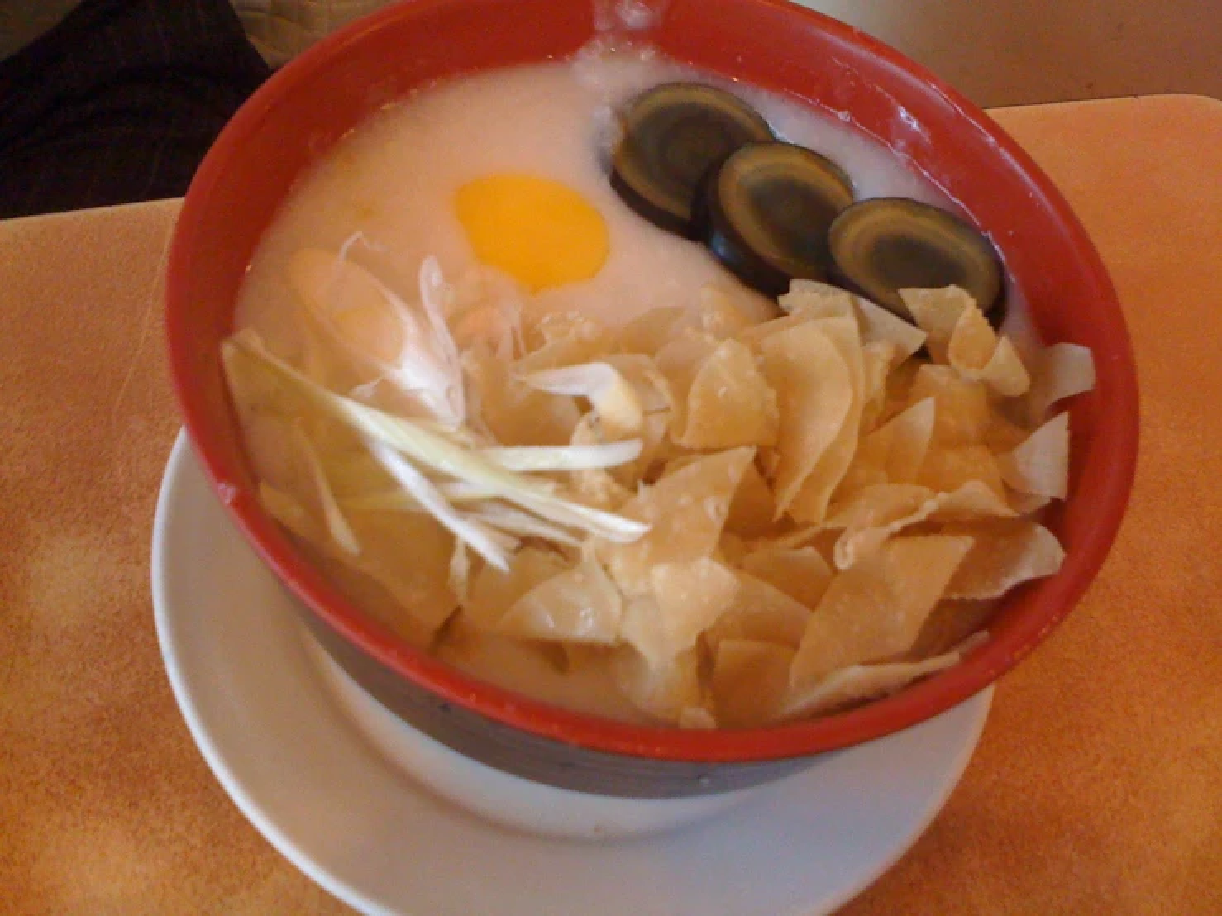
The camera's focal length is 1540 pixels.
Q1. how long is the egg yolk at pixel 533,229 actually, not in the image
Round it. Reply in plain English.
A1. 4 centimeters end to end.

Q2. Give me the range from the camera to the century egg slice at pixel 913,253. Round it. Reply in plain English.
A2. Roughly 36 centimeters.

Q3. If you stretched a string from the egg yolk at pixel 533,229 straight to the fried wonton chip at pixel 847,434, how long would it be? Round it. Reply in plain English.
A3. roughly 10 centimeters

Q4. Do you know how wide the food in bowl is? Round it. Reply in plain English.
A4. Best guess: 18 centimeters.

